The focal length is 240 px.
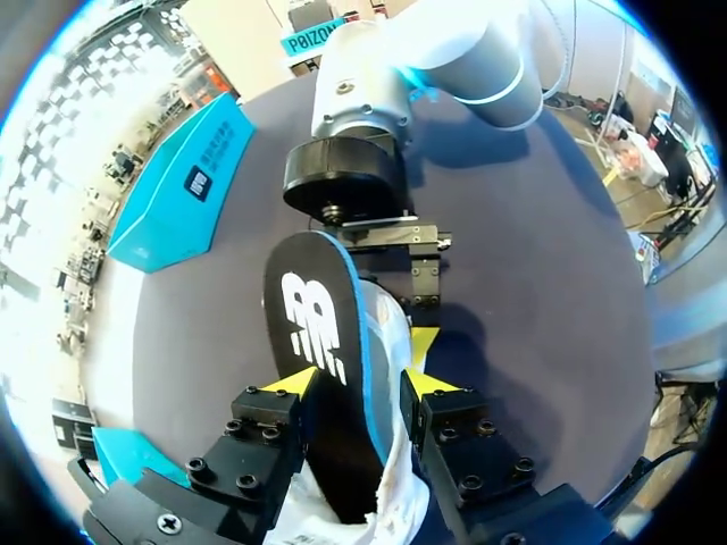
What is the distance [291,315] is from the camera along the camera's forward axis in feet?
0.409

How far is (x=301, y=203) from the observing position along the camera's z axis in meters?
0.138

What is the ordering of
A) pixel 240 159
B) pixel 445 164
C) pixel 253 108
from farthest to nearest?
1. pixel 253 108
2. pixel 240 159
3. pixel 445 164

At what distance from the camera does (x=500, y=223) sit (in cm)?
22.5

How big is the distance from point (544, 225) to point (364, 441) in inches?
10.60

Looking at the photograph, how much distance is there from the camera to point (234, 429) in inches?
2.41

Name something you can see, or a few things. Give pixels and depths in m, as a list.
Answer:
- insole (312, 334): 0.118 m

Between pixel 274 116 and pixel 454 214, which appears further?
pixel 274 116

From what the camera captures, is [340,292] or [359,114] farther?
[359,114]

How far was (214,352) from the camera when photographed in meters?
0.280

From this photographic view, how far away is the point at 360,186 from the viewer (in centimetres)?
12.4

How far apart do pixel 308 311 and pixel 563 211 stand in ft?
0.973

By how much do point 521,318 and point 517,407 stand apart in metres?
0.084

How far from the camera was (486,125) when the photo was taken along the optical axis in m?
0.277

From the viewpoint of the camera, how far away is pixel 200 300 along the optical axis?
0.324 meters

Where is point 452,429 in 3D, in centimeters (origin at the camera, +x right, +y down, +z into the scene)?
(3.1, 5.1, 6.5)

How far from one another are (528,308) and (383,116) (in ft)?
0.707

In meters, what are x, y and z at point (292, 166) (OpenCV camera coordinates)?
(-0.039, -0.063, 0.121)
